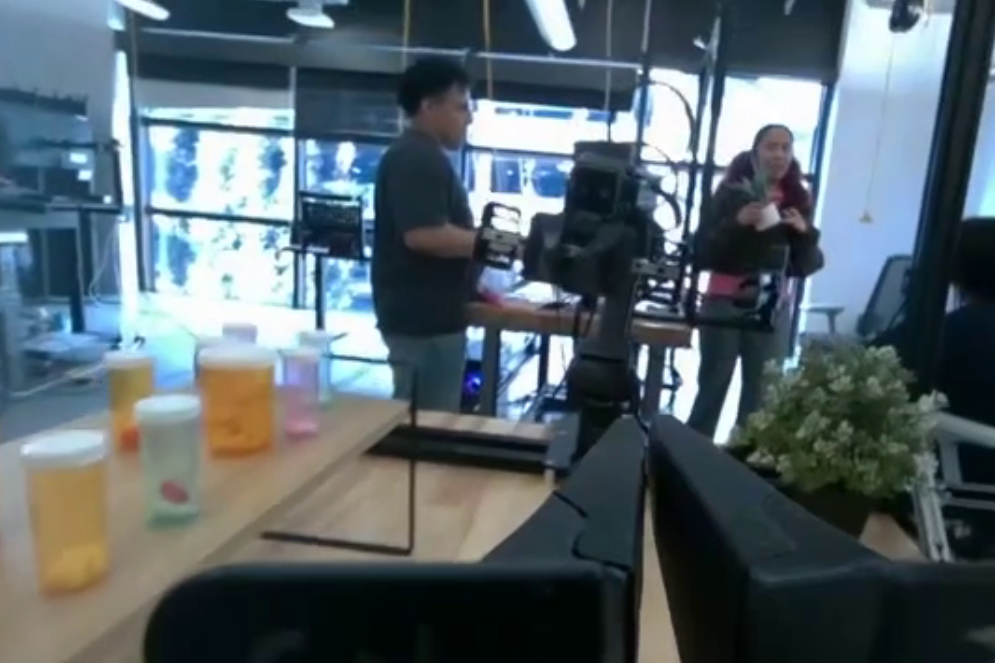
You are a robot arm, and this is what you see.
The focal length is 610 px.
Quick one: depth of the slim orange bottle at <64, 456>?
23.6 cm
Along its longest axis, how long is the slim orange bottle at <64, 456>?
6.5 cm
